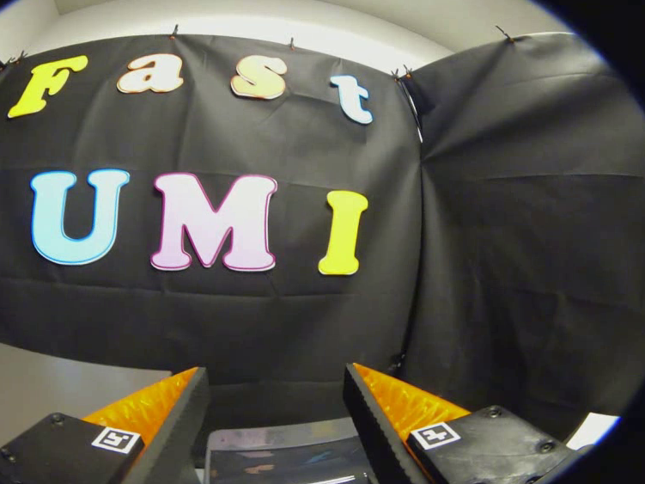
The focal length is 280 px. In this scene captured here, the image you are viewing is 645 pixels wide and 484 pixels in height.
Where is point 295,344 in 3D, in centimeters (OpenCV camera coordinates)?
(-7.8, 36.4, 82.0)

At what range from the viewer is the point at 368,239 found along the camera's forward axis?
961mm

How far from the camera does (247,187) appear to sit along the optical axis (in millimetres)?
789

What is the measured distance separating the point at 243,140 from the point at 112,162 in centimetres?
40.3

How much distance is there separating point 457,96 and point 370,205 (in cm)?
65.3

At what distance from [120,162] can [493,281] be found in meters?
1.208

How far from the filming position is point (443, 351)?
0.896m

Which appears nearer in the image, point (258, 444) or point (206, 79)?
point (258, 444)

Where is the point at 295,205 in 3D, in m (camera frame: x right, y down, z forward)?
(-0.082, -0.127, 0.851)

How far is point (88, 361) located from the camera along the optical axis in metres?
0.534

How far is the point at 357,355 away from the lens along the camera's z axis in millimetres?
915

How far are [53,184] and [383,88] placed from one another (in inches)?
52.67

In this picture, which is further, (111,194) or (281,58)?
(281,58)

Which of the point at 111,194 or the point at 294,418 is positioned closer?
the point at 111,194

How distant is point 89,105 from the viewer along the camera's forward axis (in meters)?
0.555

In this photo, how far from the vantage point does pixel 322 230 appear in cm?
88.5

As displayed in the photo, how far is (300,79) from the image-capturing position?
35.33 inches
